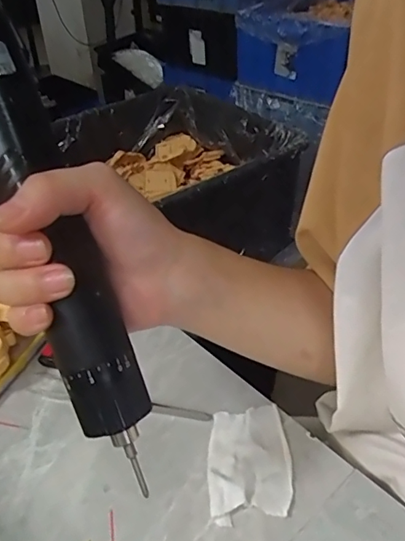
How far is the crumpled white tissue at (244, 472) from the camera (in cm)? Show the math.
Opposite edges: (230, 413), (230, 526)
Real size ≈ 7.1 cm
Size in the image = 526 - 413 = 113 px
Focal length ≈ 490 px
Depth = focal length · real size / size in the image = 490 · 7.1 / 113 = 30.8 cm
